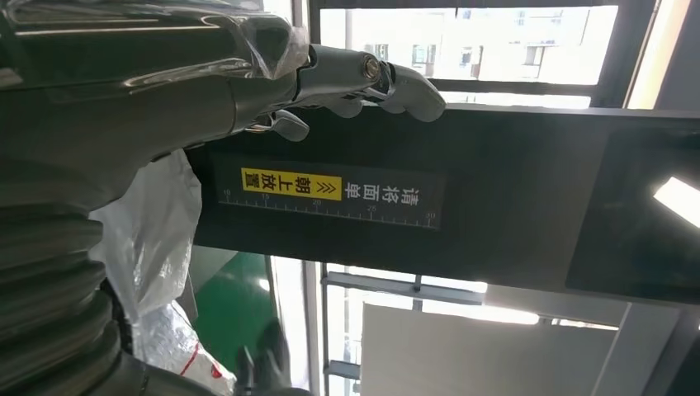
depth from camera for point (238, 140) Roughly 10.4 inches from the viewpoint.
